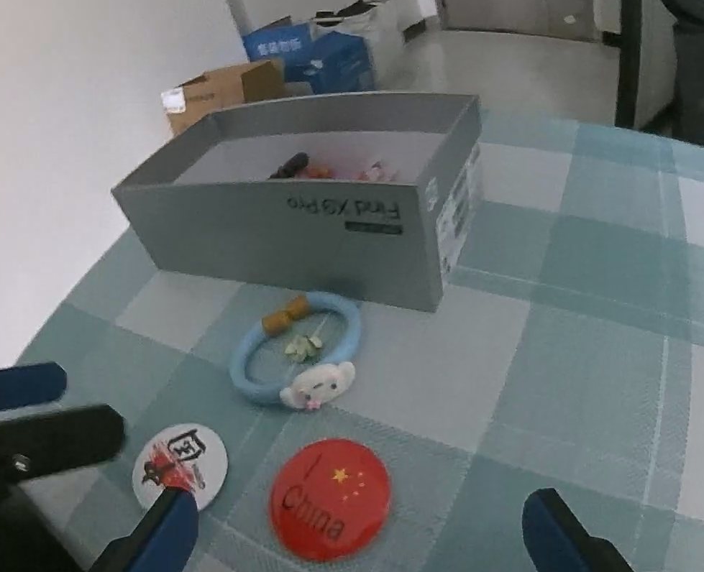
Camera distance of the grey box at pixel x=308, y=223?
about 18.0 centimeters
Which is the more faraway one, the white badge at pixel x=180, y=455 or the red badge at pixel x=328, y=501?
the white badge
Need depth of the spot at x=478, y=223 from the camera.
about 22.6 centimeters
